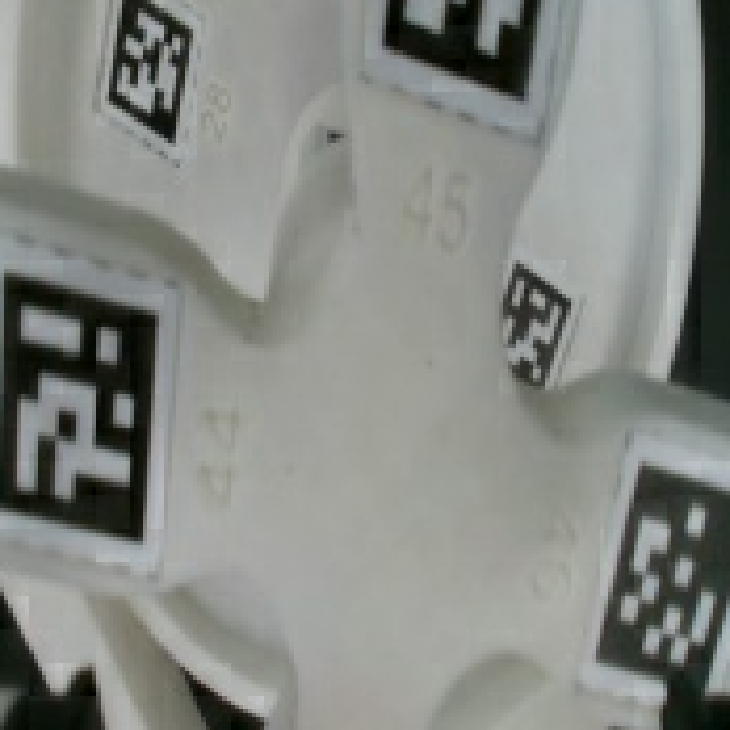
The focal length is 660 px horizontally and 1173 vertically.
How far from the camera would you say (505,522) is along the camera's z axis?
9.9 cm

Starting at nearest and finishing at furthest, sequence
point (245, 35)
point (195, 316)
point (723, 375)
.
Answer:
point (195, 316) → point (245, 35) → point (723, 375)

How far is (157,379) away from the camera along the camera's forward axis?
0.09m

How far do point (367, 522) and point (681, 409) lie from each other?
0.05 m

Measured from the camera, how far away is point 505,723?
0.22 meters

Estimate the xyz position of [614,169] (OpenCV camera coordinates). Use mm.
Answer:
(76, -34, 208)

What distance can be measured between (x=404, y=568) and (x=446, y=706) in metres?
0.14

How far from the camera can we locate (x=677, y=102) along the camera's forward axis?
195mm

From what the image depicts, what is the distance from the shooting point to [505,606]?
3.99 inches

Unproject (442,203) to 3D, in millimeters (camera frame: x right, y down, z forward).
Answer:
(10, -12, 89)

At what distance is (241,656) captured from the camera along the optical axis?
0.22 metres

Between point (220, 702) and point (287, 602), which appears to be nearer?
point (287, 602)

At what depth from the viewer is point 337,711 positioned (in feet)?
0.33

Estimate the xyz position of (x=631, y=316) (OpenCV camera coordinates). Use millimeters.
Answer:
(84, -9, 214)

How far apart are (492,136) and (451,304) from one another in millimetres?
14

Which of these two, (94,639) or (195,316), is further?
(94,639)

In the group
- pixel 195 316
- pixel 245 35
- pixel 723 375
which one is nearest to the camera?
pixel 195 316

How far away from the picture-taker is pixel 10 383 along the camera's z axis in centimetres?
8.7

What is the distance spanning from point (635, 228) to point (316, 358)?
151mm

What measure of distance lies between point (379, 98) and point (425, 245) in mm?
13

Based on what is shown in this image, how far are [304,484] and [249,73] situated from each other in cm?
12.0

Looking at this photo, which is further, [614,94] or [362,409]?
[614,94]

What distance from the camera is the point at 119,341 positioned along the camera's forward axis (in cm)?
8.8
